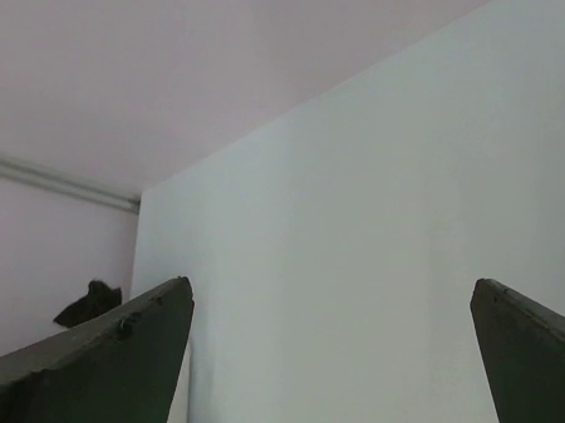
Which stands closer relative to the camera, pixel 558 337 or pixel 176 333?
pixel 558 337

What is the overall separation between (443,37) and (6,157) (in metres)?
0.716

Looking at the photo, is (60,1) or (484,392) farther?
(60,1)

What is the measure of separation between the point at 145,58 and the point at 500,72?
0.410m

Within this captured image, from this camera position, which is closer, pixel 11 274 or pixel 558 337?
pixel 558 337

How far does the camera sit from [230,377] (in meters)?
0.656

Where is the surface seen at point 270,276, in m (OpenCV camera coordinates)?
(-0.015, 0.086, 0.647)

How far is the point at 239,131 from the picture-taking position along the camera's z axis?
0.764 m

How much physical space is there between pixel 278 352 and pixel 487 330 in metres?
0.492

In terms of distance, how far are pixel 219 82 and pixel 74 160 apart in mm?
352

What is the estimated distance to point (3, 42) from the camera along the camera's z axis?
1.980 feet

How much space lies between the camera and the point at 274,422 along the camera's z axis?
574 millimetres

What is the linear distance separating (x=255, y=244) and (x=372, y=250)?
0.206 m

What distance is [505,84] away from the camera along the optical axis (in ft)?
1.518

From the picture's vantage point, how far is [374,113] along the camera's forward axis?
0.583m

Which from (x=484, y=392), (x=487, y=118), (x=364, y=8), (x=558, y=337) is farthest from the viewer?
(x=364, y=8)

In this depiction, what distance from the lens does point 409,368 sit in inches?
18.05

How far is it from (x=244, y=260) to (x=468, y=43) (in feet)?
1.311

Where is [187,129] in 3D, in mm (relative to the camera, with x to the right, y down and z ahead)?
(-141, -122, 766)

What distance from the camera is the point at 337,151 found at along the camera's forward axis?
61.4cm

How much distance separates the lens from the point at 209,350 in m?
0.705

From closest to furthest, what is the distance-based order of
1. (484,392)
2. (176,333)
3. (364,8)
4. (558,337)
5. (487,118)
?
1. (558,337)
2. (176,333)
3. (484,392)
4. (487,118)
5. (364,8)

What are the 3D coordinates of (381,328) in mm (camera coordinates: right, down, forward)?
(102, 121, 496)
